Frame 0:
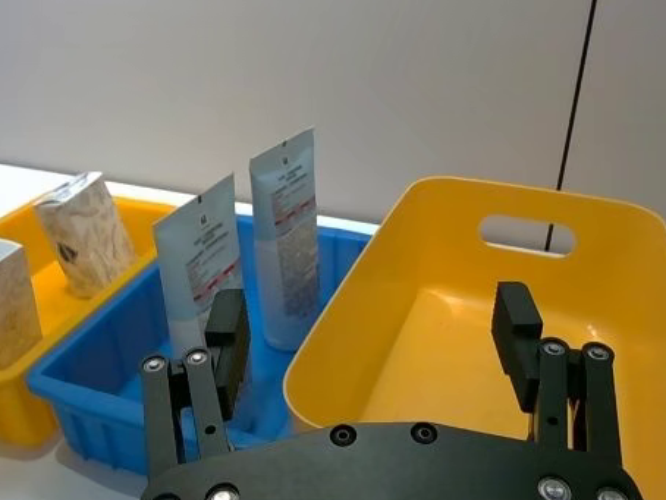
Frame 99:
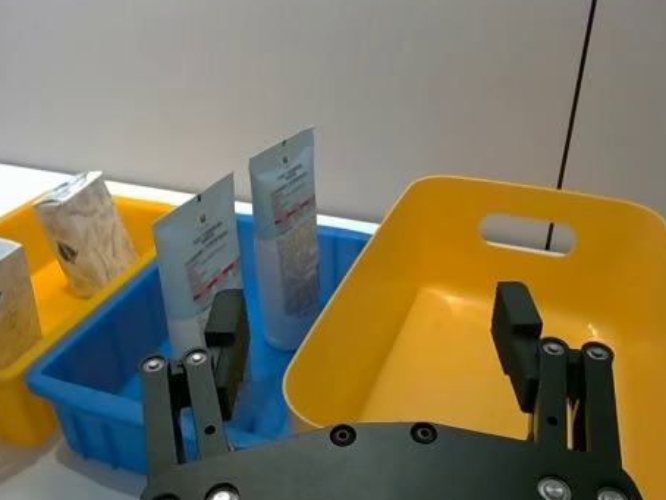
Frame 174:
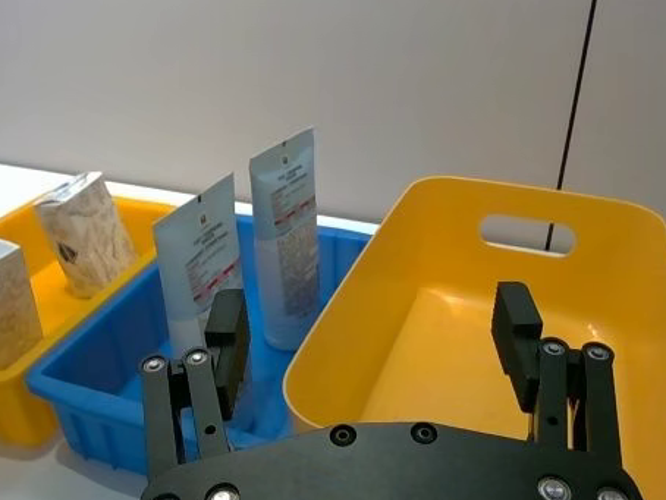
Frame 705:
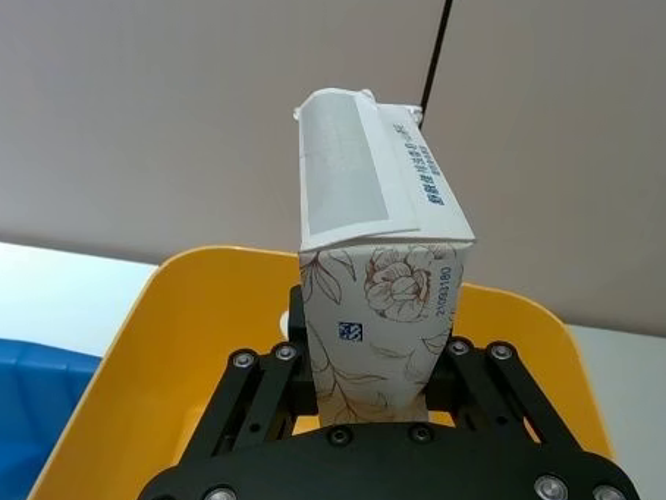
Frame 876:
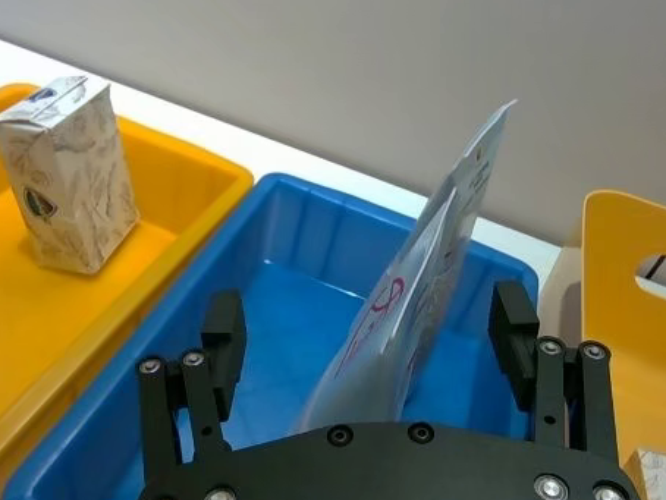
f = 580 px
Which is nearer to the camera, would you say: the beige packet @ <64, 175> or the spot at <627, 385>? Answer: beige packet @ <64, 175>
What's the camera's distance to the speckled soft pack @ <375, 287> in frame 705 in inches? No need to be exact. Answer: 5
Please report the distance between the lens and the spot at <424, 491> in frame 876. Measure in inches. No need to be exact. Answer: 4
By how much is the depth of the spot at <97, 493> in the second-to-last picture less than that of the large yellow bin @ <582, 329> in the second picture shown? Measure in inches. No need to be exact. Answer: 11
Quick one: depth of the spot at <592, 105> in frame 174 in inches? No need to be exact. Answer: 21
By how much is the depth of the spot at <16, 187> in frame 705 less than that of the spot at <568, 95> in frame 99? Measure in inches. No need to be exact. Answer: 5
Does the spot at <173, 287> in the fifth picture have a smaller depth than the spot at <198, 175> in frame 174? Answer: Yes
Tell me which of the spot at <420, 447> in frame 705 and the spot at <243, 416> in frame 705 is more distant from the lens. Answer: spot at <243, 416> in frame 705
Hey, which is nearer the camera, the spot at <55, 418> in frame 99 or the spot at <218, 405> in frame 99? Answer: spot at <218, 405> in frame 99
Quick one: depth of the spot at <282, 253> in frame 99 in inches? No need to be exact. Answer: 16
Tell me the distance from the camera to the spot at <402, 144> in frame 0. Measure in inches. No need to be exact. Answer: 25
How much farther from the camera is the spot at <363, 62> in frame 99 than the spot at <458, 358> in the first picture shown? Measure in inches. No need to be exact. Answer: 5
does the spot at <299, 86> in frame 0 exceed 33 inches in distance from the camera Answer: No
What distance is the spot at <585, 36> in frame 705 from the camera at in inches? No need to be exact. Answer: 13
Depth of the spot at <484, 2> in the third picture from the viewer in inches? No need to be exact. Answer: 21
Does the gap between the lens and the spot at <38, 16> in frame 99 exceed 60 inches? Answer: No
